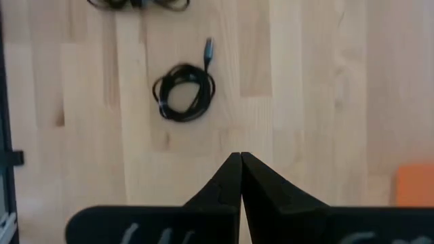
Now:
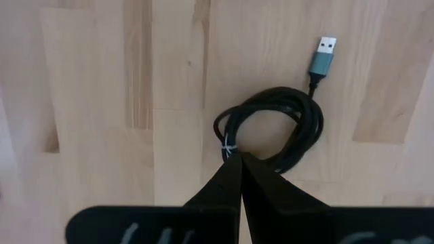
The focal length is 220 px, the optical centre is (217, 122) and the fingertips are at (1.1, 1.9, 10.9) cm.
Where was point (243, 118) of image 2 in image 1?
[167, 87]
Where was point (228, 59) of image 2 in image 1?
[159, 56]
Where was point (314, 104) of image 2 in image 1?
[205, 72]
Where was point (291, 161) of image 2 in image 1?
[199, 109]
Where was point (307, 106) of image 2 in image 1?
[201, 73]
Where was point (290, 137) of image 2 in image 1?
[197, 95]
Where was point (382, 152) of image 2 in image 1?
[261, 102]
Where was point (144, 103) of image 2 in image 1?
[114, 88]
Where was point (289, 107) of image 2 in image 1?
[193, 75]
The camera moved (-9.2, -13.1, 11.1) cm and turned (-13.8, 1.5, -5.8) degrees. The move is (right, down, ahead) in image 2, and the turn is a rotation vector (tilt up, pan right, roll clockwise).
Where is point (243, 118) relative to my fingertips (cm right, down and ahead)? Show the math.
Same point in image 1: (167, 87)
Lens distortion: small
Without the rotation = (167, 87) rotated by (13.8, -1.5, 5.8) degrees = (164, 23)
Shift in y = 23 − 118 = -95 px
Pixels from centre = 23 − 122 = -99 px
Depth = (focal length × move down − pixels from centre × move ahead) ÷ shift = (220 × (-13.1) − (-99) × 11.1) ÷ (-95) = (-2882 − (-1098.9)) ÷ (-95) = -1783.1 ÷ (-95) = 18.8 cm
Right of the camera = (x − centre x) × depth ÷ focal length = (243 − 217) × 18.8 ÷ 220 = 2.2 cm
Down from the camera = (y − centre y) × depth ÷ focal length = (118 − 122) × 18.8 ÷ 220 = -0.3 cm
Offset = (right, down, depth) − fingertips = (2.2, -0.3, 18.8) − (1.1, 1.9, 10.9) = (1.1, -2.2, 7.9) cm
Between the fingers? no
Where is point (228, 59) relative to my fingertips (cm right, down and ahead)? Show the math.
Same point in image 1: (159, 56)
Lens distortion: small
Without the rotation = (159, 56) rotated by (13.8, -1.5, 5.8) degrees = (156, -15)
Shift in y = -15 − 59 = -74 px
Pixels from centre = -15 − 122 = -137 px
Depth = (focal length × move down − pixels from centre × move ahead) ÷ shift = (220 × (-13.1) − (-137) × 11.1) ÷ (-74) = (-2882 − (-1520.7)) ÷ (-74) = -1361.3 ÷ (-74) = 18.4 cm
Right of the camera = (x − centre x) × depth ÷ focal length = (228 − 217) × 18.4 ÷ 220 = 0.9 cm
Down from the camera = (y − centre y) × depth ÷ focal length = (59 − 122) × 18.4 ÷ 220 = -5.3 cm
Offset = (right, down, depth) − fingertips = (0.9, -5.3, 18.4) − (1.1, 1.9, 10.9) = (-0.2, -7.2, 7.5) cm
Between the fingers? no
